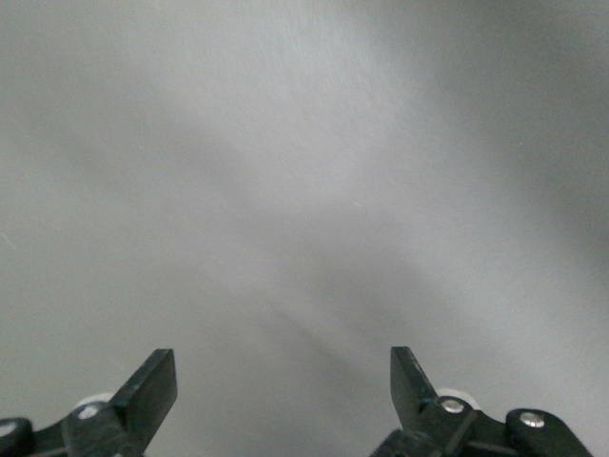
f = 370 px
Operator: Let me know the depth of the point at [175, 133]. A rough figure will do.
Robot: 317mm
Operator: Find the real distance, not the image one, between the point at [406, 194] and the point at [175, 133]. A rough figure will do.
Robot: 204mm
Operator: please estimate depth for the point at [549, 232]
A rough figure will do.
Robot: 300mm
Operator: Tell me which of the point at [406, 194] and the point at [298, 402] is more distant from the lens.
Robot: the point at [298, 402]
